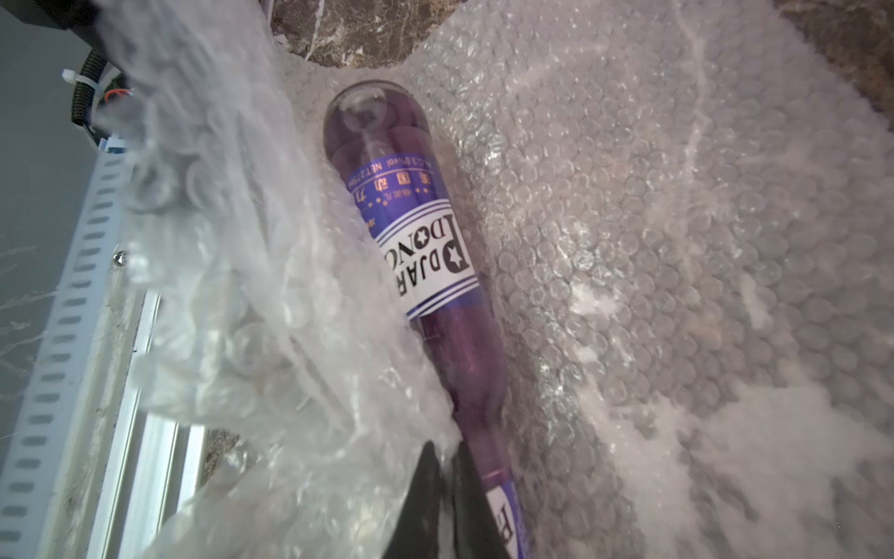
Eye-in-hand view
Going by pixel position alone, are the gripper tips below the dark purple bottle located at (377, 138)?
Yes.
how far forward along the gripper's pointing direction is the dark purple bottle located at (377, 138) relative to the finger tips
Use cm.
Looks like 8 centimeters.
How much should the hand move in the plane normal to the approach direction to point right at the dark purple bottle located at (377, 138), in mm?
The gripper should go 30 millimeters left and 79 millimeters up.
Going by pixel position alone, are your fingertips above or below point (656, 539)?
The fingertips appear above point (656, 539) in the picture.
